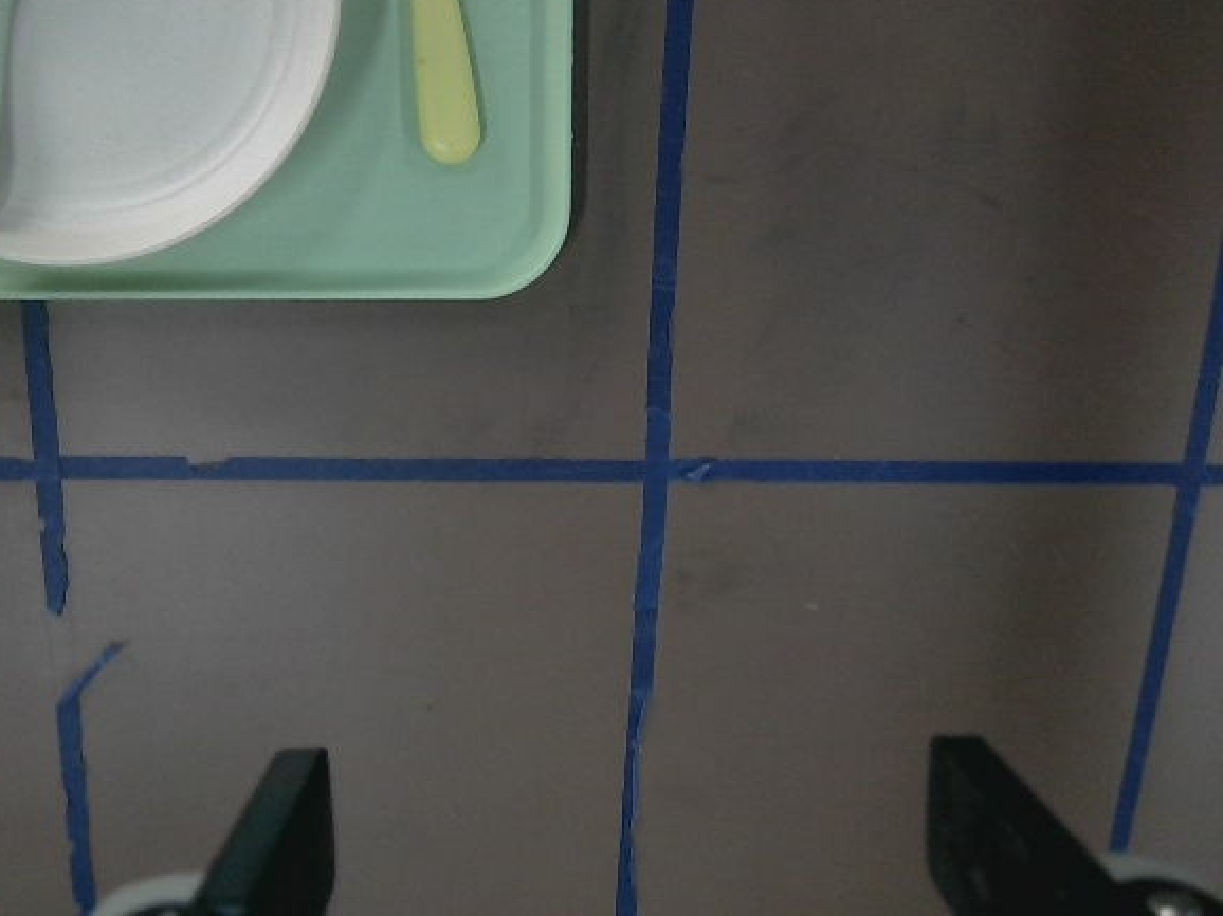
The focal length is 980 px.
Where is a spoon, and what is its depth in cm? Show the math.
Pixel: (445, 79)
Endpoints: (412, 35), (465, 28)
Apparent span = sqrt((465 - 412)**2 + (35 - 28)**2) = 53 px
Physical span ~ 1.9 cm
Distance = focal length * physical span / apparent span = 980 * 1.9 / 53 = 35.1 cm
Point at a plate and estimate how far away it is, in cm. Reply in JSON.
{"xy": [176, 22], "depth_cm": 35.0}
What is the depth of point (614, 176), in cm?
37.5
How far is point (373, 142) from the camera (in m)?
0.365
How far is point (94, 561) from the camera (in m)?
0.395
